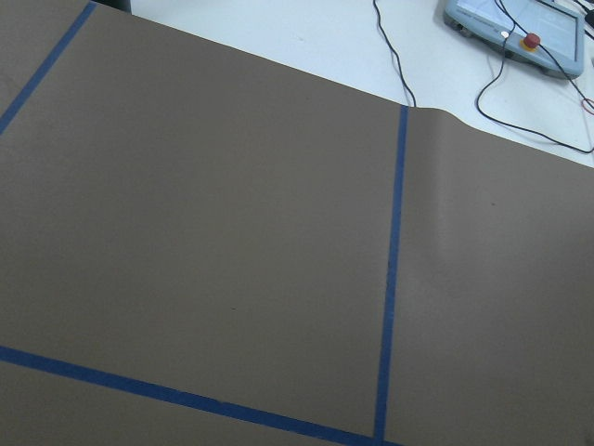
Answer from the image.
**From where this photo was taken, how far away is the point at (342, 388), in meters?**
Approx. 0.344 m.

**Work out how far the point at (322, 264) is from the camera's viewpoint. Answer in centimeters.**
Approx. 39.1 cm.

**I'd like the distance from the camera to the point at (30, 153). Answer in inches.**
Approx. 15.0 in.

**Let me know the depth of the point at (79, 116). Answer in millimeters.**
Approx. 408 mm.

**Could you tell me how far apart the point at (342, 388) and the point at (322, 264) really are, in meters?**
Approx. 0.107 m.

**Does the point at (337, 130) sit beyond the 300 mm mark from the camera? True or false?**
True.

